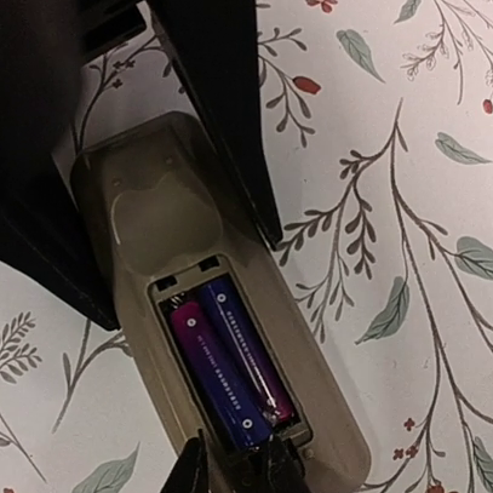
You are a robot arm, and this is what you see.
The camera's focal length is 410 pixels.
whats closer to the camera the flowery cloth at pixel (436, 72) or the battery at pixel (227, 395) battery
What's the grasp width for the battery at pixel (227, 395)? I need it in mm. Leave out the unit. 10
